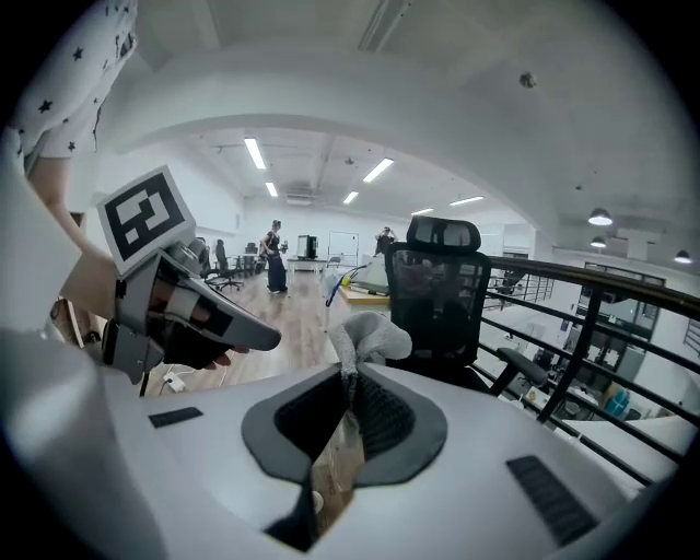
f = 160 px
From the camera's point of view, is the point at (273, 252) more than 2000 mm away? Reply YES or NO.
YES
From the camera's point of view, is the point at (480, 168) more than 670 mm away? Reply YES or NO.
YES
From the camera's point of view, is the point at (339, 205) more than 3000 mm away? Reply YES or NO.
YES
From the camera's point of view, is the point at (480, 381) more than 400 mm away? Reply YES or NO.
YES
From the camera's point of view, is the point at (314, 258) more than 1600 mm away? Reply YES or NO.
YES
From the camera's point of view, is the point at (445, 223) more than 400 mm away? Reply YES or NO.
YES
